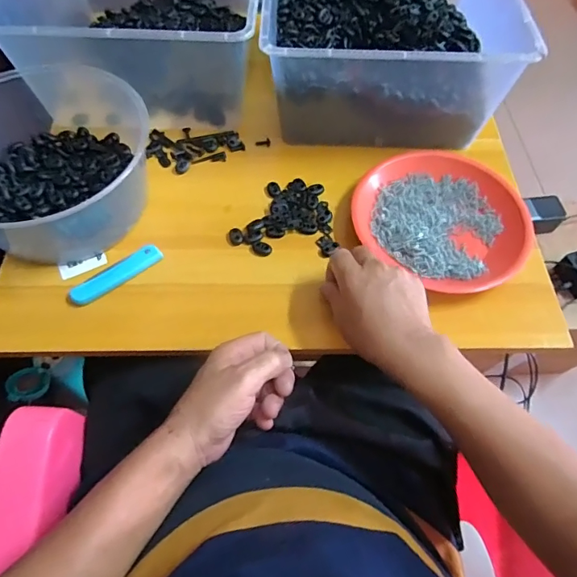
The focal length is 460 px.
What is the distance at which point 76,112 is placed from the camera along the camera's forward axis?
0.596m

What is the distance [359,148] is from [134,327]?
35.5 cm

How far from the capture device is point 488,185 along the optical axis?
53.4 cm

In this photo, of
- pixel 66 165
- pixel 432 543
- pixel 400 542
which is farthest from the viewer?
pixel 66 165

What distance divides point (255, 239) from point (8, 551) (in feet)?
1.171

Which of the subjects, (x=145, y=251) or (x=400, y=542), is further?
(x=145, y=251)

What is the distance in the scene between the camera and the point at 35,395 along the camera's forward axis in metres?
0.698

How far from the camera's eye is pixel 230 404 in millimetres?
351

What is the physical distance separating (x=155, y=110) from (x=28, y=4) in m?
0.190

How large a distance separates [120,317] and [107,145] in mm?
230

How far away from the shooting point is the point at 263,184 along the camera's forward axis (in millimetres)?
553

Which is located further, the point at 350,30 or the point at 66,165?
the point at 350,30

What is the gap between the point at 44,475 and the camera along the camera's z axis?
393 millimetres

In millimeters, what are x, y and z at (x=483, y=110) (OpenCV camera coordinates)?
(236, -214, 551)

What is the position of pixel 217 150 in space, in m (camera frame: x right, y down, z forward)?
(-0.090, -0.176, 0.583)

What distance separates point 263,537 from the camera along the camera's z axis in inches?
11.55

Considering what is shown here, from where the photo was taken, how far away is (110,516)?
0.314m

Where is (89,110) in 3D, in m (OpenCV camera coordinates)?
(-0.260, -0.232, 0.596)

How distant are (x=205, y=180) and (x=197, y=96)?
121 millimetres

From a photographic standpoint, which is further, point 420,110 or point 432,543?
point 420,110

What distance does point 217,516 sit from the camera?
1.046 ft

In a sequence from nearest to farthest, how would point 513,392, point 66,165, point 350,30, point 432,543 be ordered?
point 432,543 < point 66,165 < point 350,30 < point 513,392

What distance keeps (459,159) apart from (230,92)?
0.294 metres
